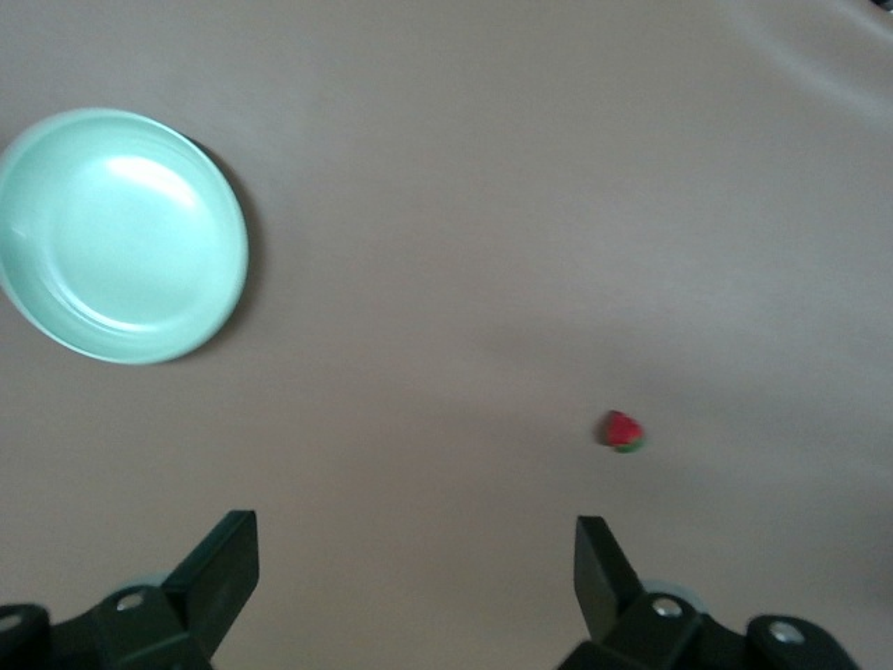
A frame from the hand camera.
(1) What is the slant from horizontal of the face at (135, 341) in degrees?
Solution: 26
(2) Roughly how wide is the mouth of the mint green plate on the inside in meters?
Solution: 0.189
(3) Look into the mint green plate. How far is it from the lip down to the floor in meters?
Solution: 0.019
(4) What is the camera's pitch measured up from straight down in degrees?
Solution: 10
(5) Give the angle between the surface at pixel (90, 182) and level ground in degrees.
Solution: 6
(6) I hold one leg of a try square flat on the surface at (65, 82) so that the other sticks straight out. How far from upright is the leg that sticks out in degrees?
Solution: 0
